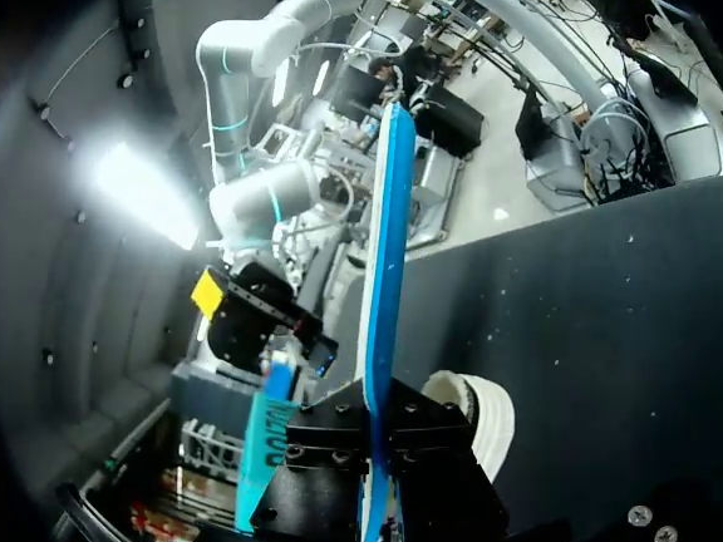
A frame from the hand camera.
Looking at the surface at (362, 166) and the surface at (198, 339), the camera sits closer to the surface at (362, 166).
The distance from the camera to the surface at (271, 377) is 4.5 feet.
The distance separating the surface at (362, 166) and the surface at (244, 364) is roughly 7.0 feet.
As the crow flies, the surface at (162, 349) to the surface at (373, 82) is 18.2 feet.
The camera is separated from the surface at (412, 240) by 7.2 feet.
